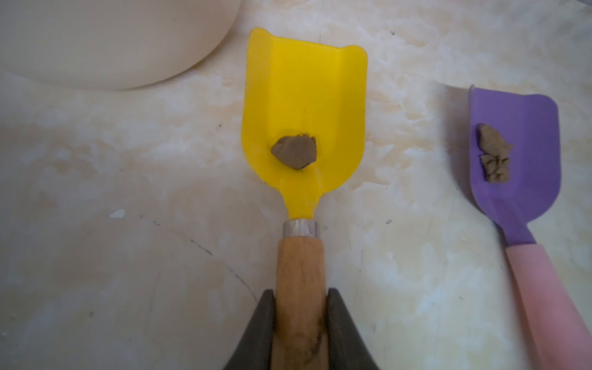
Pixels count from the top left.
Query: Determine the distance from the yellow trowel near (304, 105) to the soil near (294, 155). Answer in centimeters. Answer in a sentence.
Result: A string stretched from the yellow trowel near (304, 105) to the soil near (294, 155) would measure 3.1 cm.
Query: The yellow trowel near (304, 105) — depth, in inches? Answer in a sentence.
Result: In camera coordinates, the yellow trowel near (304, 105) has a depth of 4.9 in.
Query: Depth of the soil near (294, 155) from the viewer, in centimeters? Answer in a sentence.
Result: From the viewpoint of this photo, the soil near (294, 155) is 11.7 cm away.
